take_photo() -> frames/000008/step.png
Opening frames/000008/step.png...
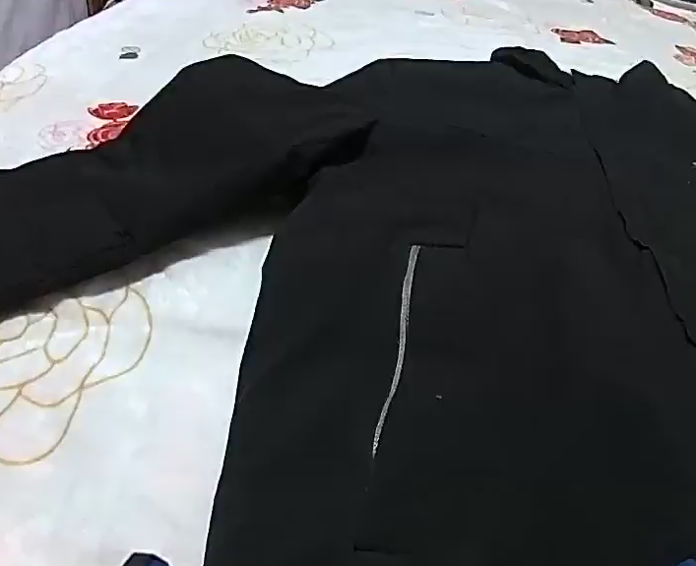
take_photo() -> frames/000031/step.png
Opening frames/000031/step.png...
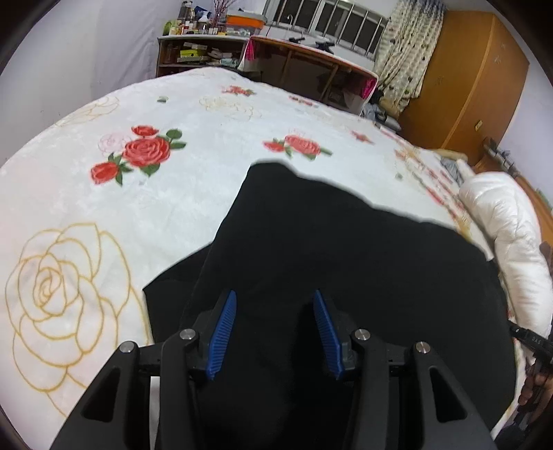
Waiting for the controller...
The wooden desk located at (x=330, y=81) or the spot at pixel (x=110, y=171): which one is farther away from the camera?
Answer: the wooden desk located at (x=330, y=81)
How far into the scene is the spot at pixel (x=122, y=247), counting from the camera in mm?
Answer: around 174 millimeters
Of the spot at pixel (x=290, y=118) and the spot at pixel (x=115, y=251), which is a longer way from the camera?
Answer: the spot at pixel (x=290, y=118)
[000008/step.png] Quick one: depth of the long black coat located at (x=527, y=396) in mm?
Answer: around 244 millimeters
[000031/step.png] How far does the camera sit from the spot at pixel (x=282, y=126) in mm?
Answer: around 509 millimeters
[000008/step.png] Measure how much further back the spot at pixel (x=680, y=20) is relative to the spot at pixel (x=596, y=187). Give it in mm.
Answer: around 707 millimeters
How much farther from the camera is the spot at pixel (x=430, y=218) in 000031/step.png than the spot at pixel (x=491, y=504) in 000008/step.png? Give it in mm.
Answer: 236 millimeters
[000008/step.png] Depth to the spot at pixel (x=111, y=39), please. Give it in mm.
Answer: around 766 millimeters
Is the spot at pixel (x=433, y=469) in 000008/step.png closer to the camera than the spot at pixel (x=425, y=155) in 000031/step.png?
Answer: yep
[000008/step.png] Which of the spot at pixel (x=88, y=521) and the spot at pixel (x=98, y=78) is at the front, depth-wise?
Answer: the spot at pixel (x=88, y=521)
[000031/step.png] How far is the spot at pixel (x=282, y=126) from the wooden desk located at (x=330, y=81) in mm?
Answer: around 1145 millimeters
